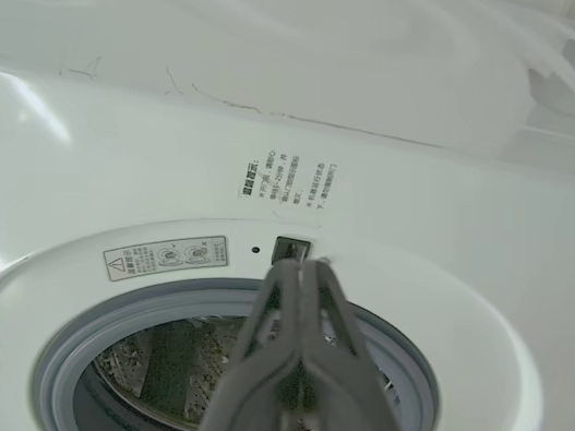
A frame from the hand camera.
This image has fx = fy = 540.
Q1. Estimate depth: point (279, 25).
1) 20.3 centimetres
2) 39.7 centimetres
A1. 2

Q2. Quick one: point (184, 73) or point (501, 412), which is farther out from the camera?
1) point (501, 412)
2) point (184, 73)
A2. 1

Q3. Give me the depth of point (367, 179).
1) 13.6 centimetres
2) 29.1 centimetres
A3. 2

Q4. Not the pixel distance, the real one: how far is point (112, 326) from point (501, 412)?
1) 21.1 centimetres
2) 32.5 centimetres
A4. 2

